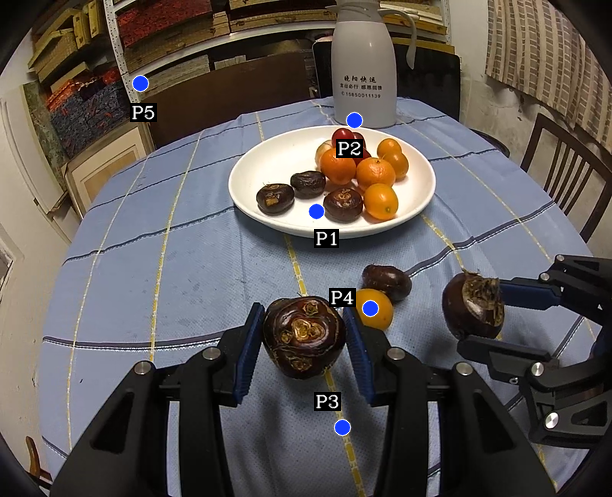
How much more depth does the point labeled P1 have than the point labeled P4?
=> 0.103 m.
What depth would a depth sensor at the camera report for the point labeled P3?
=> 0.128 m.
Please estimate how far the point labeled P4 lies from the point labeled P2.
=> 0.408 m.
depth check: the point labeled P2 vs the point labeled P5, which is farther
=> The point labeled P5.
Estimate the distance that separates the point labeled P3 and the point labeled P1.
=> 0.208 m.
